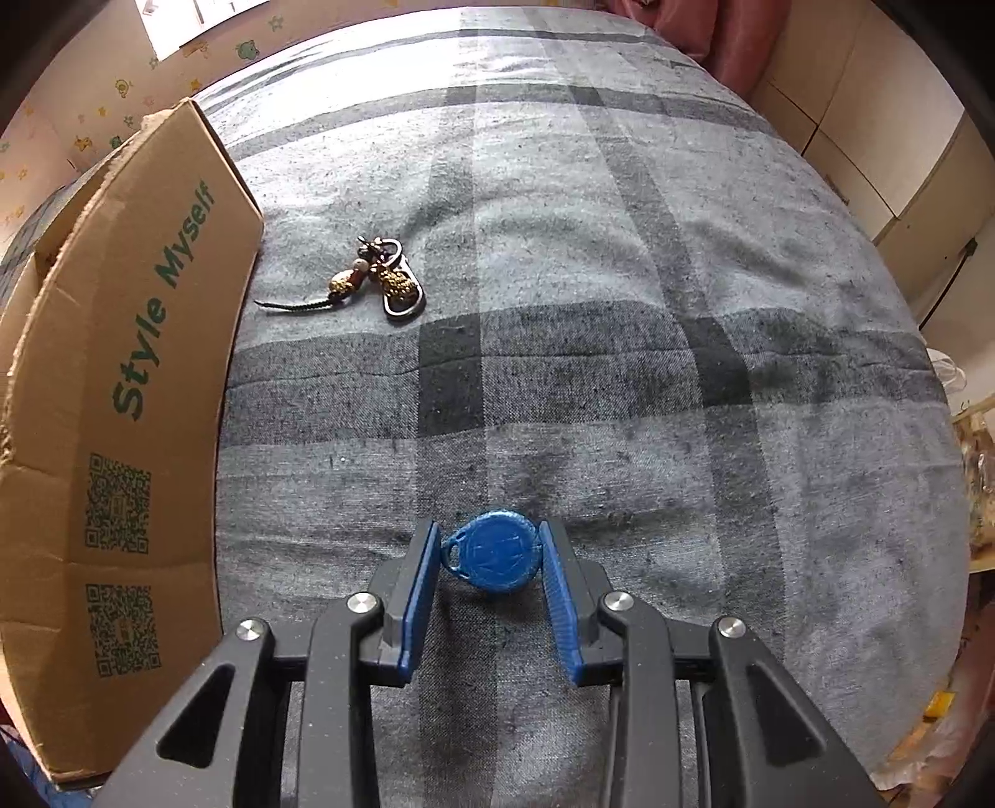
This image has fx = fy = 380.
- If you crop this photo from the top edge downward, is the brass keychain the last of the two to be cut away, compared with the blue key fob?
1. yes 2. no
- 2
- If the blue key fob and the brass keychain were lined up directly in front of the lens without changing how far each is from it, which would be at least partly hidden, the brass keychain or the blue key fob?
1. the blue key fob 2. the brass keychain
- 2
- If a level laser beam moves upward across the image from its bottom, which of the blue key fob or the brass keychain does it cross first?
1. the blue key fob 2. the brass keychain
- 1
